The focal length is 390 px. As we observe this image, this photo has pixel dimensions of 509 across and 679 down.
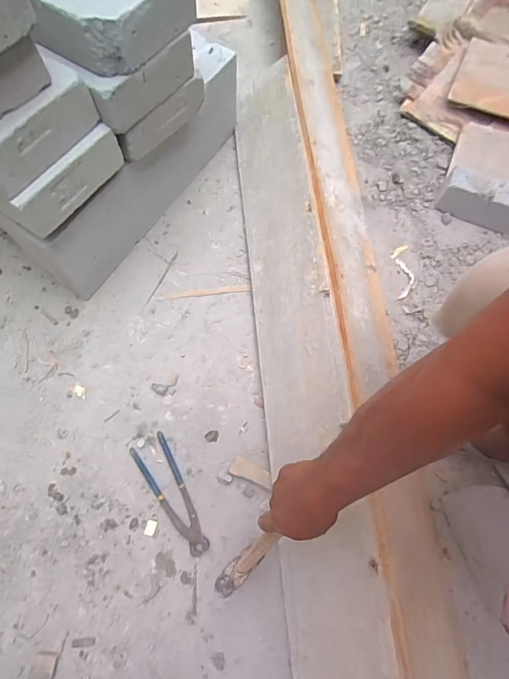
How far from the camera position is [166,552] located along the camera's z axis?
66.8 cm

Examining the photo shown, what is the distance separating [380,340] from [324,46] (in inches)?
33.06

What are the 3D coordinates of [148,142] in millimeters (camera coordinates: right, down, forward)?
(-191, -353, 699)

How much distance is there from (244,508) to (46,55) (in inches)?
30.95

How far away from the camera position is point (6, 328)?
813 millimetres

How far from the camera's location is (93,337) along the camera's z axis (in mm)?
807

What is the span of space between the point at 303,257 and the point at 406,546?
52.8 cm

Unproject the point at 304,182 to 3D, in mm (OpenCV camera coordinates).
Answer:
(103, -327, 811)

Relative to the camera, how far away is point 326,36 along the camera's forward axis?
1.08 m

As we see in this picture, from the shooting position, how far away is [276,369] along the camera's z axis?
0.74m

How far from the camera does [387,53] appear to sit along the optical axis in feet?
3.64

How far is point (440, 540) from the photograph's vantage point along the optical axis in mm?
693

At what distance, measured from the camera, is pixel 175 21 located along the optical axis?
587mm

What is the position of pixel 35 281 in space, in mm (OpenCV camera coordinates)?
(-479, -126, 849)

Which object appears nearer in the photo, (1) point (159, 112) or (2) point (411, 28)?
(1) point (159, 112)

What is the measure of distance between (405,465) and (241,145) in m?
0.86

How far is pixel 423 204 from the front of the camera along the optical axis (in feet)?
3.07

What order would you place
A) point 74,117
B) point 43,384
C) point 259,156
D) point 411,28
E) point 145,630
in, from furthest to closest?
point 411,28 > point 259,156 > point 43,384 > point 145,630 > point 74,117

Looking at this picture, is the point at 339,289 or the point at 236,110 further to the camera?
the point at 236,110

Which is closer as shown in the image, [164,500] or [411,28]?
[164,500]

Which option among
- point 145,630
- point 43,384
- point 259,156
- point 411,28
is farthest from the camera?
point 411,28

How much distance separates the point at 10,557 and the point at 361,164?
1097mm

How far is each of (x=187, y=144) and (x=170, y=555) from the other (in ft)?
2.81
